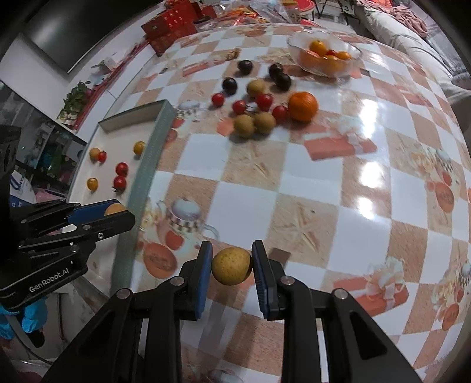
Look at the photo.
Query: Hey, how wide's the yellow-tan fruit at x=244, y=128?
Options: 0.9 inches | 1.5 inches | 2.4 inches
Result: 0.9 inches
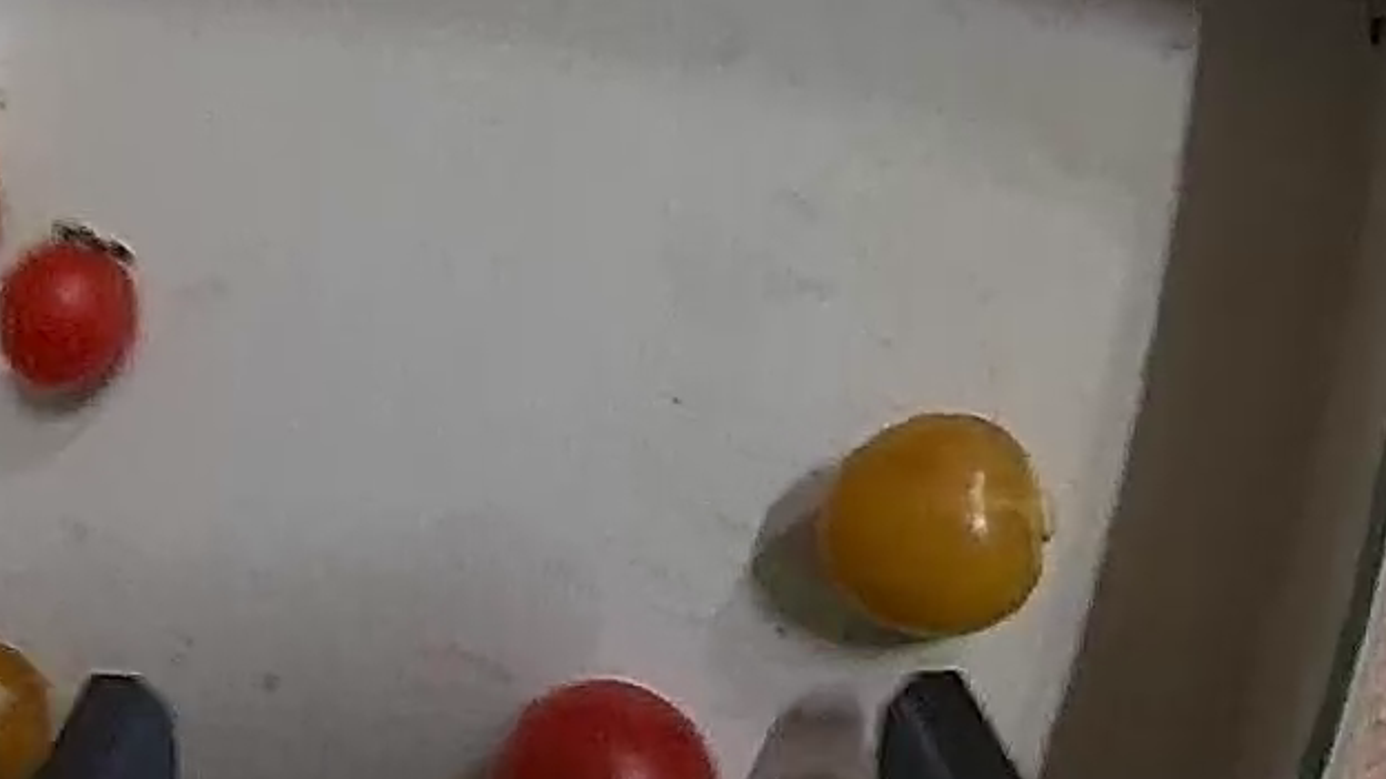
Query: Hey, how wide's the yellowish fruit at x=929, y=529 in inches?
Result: 0.9 inches
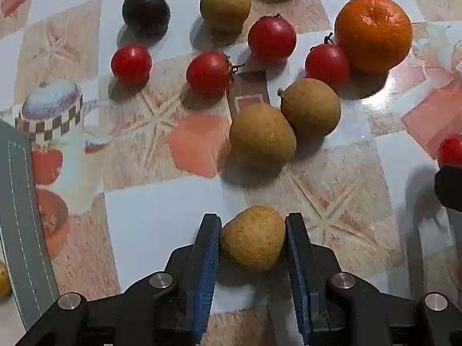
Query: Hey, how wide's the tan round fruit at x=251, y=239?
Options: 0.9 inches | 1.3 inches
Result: 0.9 inches
